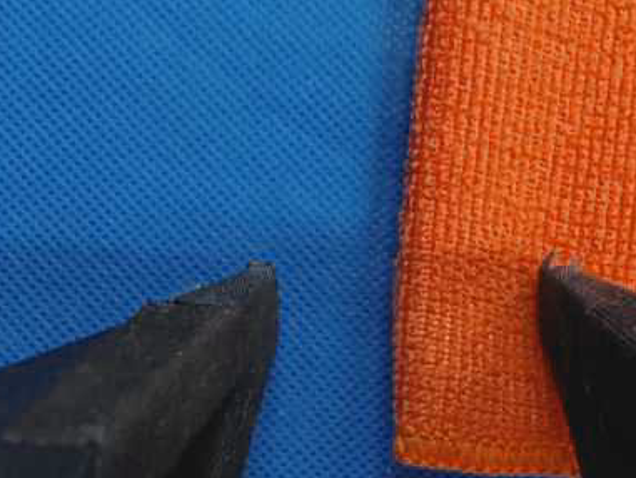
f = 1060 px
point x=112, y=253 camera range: 16 centimetres
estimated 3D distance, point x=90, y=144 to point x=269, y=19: 3 centimetres
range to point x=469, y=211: 15 centimetres
